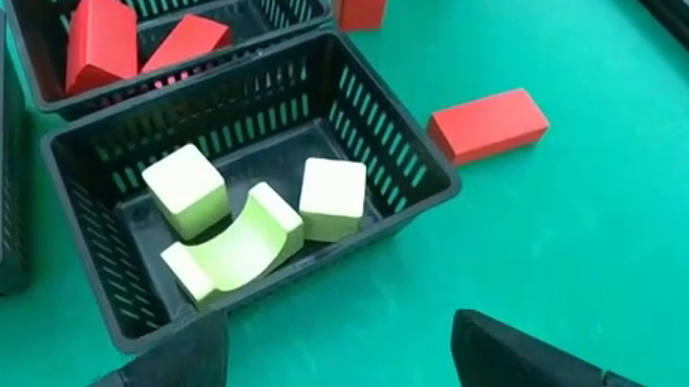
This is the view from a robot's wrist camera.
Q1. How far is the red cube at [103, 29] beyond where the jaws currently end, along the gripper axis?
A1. Approx. 18.7 centimeters.

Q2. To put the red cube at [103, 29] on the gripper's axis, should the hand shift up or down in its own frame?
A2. Up.

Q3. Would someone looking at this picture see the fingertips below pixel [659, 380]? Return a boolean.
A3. False.

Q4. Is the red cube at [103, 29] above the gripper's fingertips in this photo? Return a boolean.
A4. True.

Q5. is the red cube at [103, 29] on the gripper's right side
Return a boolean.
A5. false

